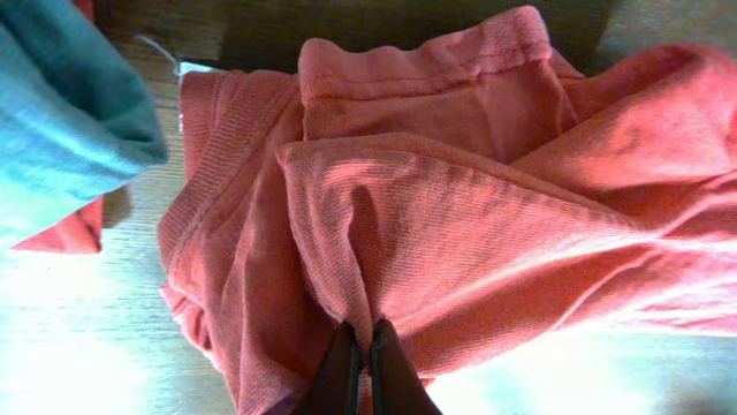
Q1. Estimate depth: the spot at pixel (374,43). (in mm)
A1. 172 mm

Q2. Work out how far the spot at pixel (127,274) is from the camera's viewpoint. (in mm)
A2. 207 mm

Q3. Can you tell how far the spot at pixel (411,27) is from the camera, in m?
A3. 0.171 m

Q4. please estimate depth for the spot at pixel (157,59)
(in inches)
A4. 6.3 in

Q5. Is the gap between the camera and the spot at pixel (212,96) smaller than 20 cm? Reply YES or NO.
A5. YES

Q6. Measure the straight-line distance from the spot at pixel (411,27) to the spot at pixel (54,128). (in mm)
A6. 142 mm

